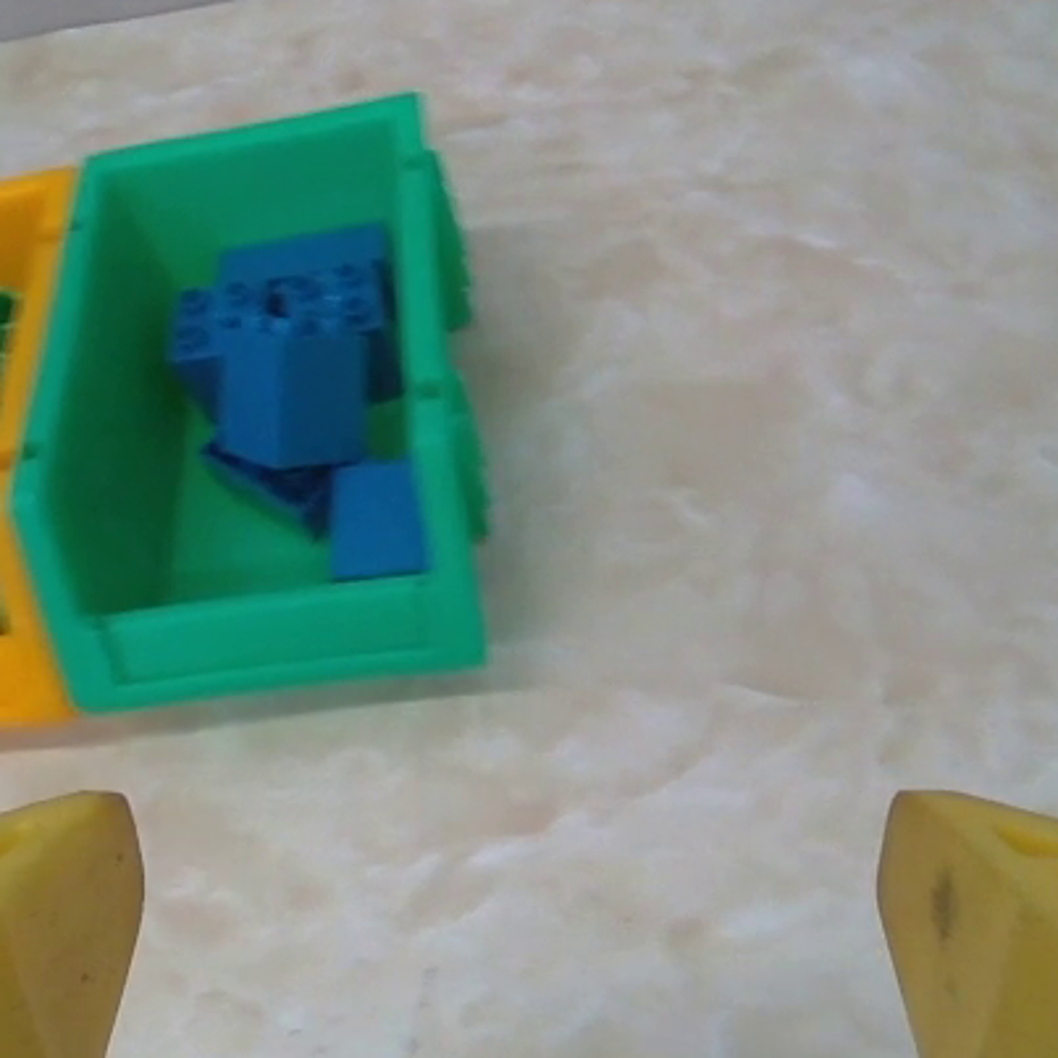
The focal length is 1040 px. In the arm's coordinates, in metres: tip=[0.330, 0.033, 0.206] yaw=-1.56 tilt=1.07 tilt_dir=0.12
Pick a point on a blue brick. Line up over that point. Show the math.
Blue brick: at (297, 494)
Going straight down, the gripper lands at: (661, 1047)
Gap right in the image ≈ -0.099 m
Gap up in the image ≈ 0.154 m
Image right, in the arm's axes = (cos(yaw), sin(yaw)) = (cos(-1.56), sin(-1.56)) = (0.011, -1.000)
Image up, in the arm's axes = (-sin(yaw), cos(yaw)) = (1.000, 0.011)
Move = gap right × image right + gap up × image up = -0.099 × (0.011, -1.000) + 0.154 × (1.000, 0.011) = (0.153, 0.101) m
Target = tip + move = (0.330, 0.033) + (0.153, 0.101) = (0.483, 0.134) m
Length of the move = √(0.153² + 0.101²) = 0.183 m
Already lined up (within 0.02 m)? 0.183 ≥ 0.02, so no
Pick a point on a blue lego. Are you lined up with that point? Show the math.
Blue lego: at (290, 389)
Going straight down, the gripper lands at: (661, 1047)
Gap right in the image ≈ -0.088 m
Gap up in the image ≈ 0.164 m
Image right, in the arm's axes = (cos(yaw), sin(yaw)) = (cos(-1.56), sin(-1.56)) = (0.011, -1.000)
Image up, in the arm's axes = (-sin(yaw), cos(yaw)) = (1.000, 0.011)
Move = gap right × image right + gap up × image up = -0.088 × (0.011, -1.000) + 0.164 × (1.000, 0.011) = (0.163, 0.090) m
Target = tip + move = (0.330, 0.033) + (0.163, 0.090) = (0.493, 0.123) m
Length of the move = √(0.163² + 0.090²) = 0.186 m
Lined up (within 0.02 m)? 0.186 ≥ 0.02, so no
